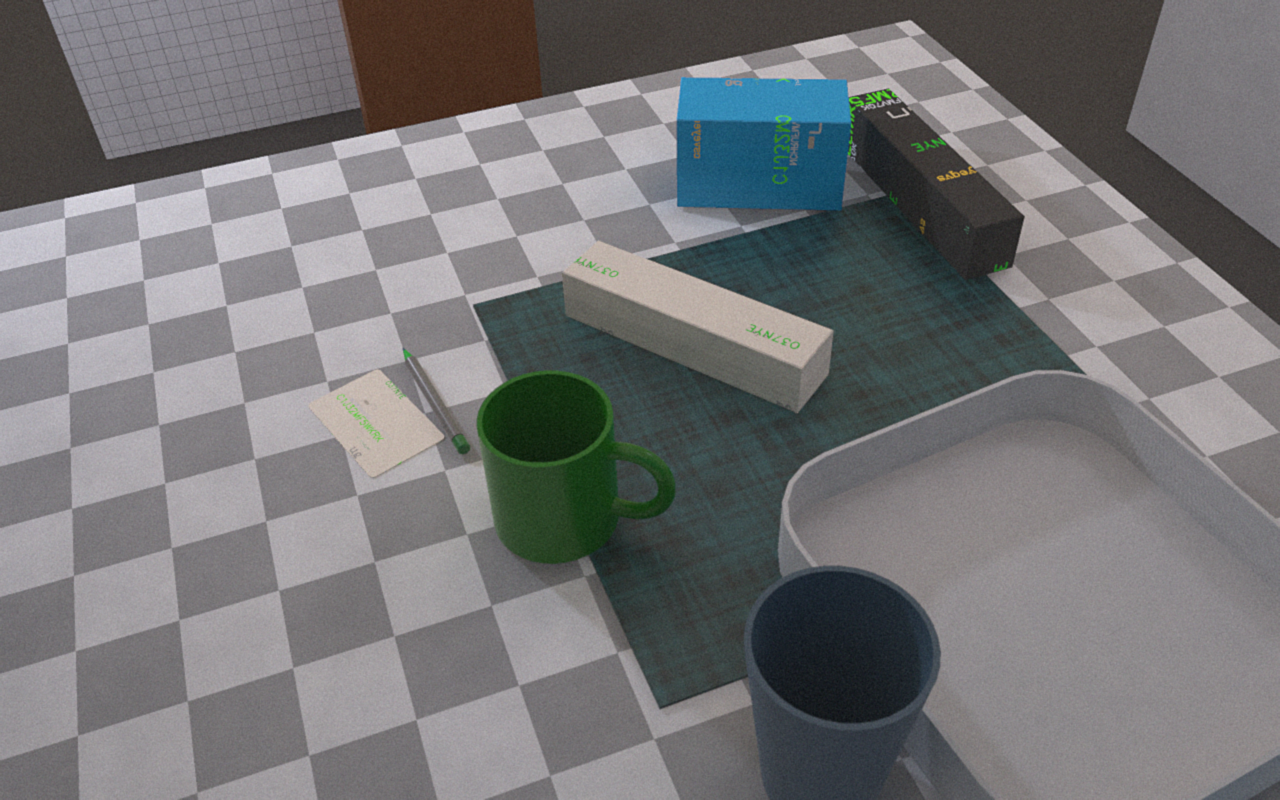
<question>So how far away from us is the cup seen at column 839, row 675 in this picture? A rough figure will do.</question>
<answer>about 56 centimeters</answer>
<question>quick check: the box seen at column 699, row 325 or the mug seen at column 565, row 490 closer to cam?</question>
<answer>the mug</answer>
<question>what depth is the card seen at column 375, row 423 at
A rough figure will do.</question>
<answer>about 75 centimeters</answer>
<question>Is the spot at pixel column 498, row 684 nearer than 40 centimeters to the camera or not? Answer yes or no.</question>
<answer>no</answer>
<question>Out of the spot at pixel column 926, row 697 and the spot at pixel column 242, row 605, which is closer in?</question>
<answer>the spot at pixel column 926, row 697</answer>
